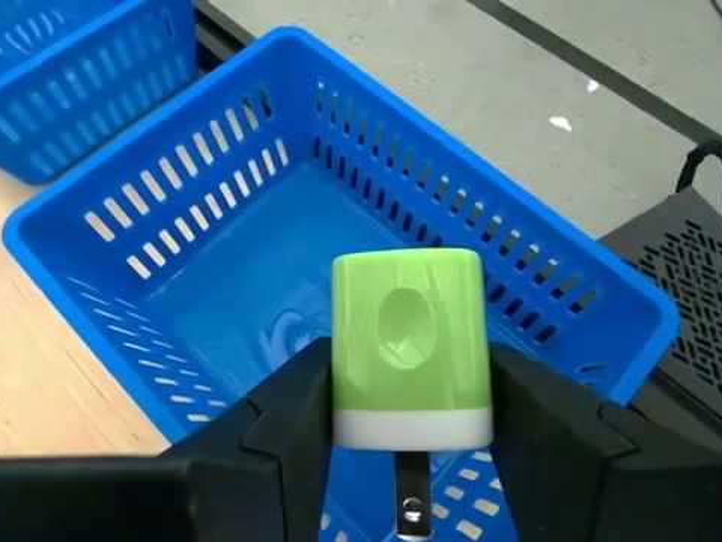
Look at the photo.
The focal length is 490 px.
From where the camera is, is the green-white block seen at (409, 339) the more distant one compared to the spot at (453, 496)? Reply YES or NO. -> NO.
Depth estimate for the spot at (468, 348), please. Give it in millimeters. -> 80 millimeters.
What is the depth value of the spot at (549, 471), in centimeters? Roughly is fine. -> 7 centimeters.
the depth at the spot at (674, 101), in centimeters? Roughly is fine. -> 133 centimeters.
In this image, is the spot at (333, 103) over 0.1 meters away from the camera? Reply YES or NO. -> YES.
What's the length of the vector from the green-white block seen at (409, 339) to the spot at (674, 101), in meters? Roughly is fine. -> 1.58 meters.
